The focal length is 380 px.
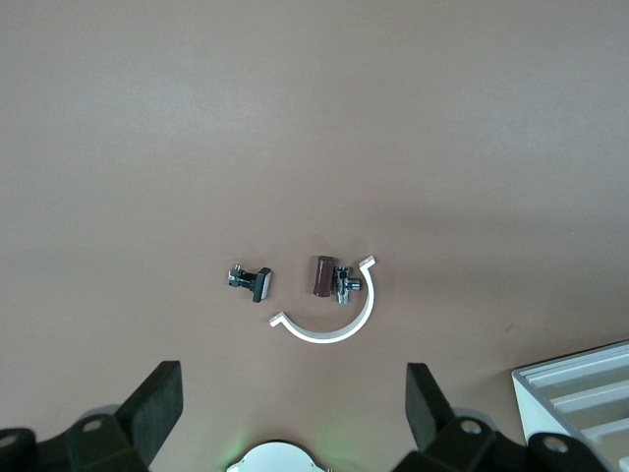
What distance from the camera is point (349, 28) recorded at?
54.5 centimetres

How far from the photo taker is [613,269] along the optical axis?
2.048 ft

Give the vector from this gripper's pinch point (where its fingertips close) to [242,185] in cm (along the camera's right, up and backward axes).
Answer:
(-10.7, 14.8, -42.9)

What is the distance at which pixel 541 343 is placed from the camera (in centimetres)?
65.2

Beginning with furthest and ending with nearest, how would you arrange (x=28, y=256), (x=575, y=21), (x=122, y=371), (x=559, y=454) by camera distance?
1. (x=122, y=371)
2. (x=28, y=256)
3. (x=575, y=21)
4. (x=559, y=454)

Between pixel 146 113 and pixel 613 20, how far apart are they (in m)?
0.692

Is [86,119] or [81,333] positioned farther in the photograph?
[81,333]

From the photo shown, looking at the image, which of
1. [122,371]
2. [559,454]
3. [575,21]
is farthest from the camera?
[122,371]

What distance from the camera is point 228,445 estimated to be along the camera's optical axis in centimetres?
69.4

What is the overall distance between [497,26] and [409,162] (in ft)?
0.747

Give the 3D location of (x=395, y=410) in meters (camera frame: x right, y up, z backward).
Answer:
(0.140, -0.305, -0.679)

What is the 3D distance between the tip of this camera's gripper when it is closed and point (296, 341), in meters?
0.498

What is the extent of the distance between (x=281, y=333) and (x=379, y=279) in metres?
0.189

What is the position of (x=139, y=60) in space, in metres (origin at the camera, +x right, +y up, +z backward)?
(-0.262, 0.263, -0.554)

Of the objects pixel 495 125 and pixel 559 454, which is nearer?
pixel 559 454

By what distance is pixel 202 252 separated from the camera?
0.616 metres

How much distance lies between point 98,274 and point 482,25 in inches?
27.80

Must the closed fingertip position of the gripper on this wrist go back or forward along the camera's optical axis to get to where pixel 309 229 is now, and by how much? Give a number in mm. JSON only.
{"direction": "forward", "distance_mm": 444}

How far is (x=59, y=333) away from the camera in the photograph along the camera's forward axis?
64.6cm

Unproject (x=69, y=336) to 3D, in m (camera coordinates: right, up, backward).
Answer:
(-0.426, -0.166, -0.647)

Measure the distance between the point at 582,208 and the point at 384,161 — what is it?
327 mm

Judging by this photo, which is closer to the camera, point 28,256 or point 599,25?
point 599,25

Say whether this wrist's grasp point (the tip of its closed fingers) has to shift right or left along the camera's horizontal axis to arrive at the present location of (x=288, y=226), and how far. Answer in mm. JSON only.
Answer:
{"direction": "left", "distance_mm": 36}

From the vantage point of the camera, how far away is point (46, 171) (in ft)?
1.928

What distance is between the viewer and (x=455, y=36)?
54.8 cm

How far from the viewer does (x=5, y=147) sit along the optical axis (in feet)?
1.902

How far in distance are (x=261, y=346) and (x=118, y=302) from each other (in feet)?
0.824
